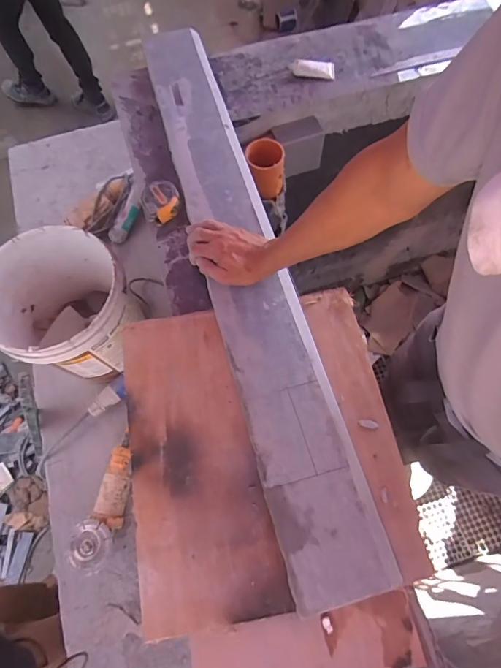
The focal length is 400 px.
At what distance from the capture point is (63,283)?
41.84 inches

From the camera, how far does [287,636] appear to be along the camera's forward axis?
0.517 meters

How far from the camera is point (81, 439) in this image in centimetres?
106.7

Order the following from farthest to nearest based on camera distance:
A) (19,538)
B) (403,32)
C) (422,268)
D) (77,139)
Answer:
(422,268)
(19,538)
(77,139)
(403,32)

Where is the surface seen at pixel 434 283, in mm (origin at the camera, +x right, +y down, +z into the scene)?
(920, -254, 2027)

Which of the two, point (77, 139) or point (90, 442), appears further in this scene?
point (77, 139)

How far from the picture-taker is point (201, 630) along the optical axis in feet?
1.673

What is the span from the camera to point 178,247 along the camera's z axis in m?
0.759

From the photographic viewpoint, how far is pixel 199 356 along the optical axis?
2.138ft

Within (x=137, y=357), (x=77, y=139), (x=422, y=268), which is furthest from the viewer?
(x=422, y=268)

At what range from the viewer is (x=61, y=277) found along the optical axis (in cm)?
104.5

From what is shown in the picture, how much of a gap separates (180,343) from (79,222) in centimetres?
79.1

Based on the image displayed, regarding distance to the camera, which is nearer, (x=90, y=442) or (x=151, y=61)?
(x=151, y=61)

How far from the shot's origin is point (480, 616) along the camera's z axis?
3.574 ft

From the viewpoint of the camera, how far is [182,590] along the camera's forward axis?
1.730 ft

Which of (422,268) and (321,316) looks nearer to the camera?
(321,316)

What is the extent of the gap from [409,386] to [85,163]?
1.368m

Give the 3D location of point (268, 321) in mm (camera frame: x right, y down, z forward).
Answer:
(29, -21, 658)

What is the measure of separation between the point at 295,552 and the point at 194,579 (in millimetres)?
138

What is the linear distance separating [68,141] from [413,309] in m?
1.646

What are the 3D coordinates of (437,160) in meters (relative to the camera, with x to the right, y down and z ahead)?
(0.148, -0.138, 0.321)

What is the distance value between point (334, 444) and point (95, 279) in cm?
81.3

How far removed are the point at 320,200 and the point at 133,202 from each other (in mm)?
922
